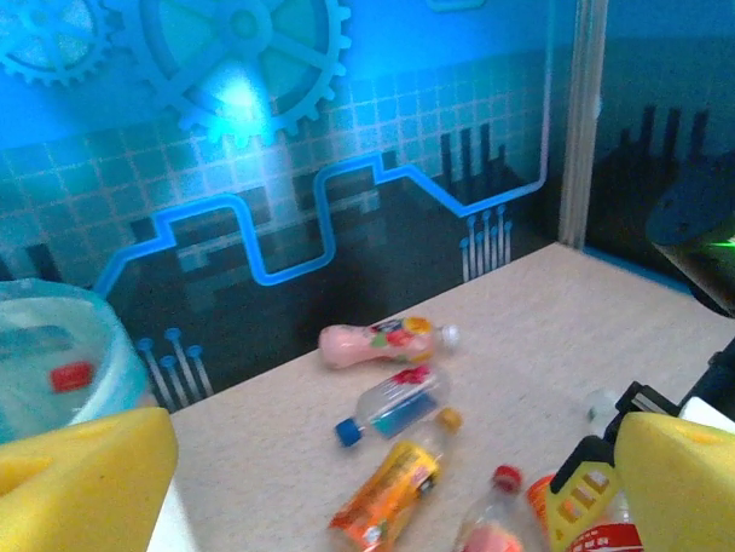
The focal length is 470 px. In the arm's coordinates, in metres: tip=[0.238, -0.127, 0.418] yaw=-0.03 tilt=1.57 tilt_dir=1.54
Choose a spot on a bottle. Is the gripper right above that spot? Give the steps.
Bottle: pixel (369, 523)
Where the gripper would land: below the picture
Gap right in the picture ≈ -0.050 m
Gap up in the picture ≈ 0.217 m
Picture right, in the arm's axes = (cos(yaw), sin(yaw)) = (cos(-0.03), sin(-0.03)) = (1.000, -0.030)
Picture up, in the arm's axes = (-sin(yaw), cos(yaw)) = (0.030, 1.000)
Move = gap right × picture right + gap up × picture up = -0.050 × (1.000, -0.030) + 0.217 × (0.030, 1.000) = (-0.043, 0.218) m
Target = tip + move = (0.238, -0.127) + (-0.043, 0.218) = (0.195, 0.091) m
Distance to move = √((-0.043)² + 0.218²) = 0.222 m
Lined up (within 0.02 m)? 0.222 ≥ 0.02, so no
